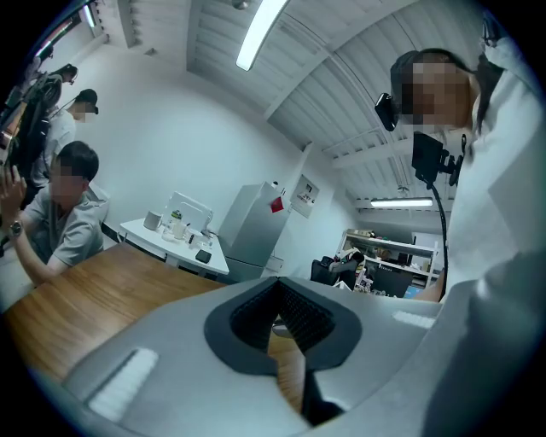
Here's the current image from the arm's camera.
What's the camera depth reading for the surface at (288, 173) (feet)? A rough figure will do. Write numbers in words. Seven feet
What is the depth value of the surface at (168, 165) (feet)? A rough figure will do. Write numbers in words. Four feet
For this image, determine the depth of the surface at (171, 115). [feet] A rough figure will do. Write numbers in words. Four feet
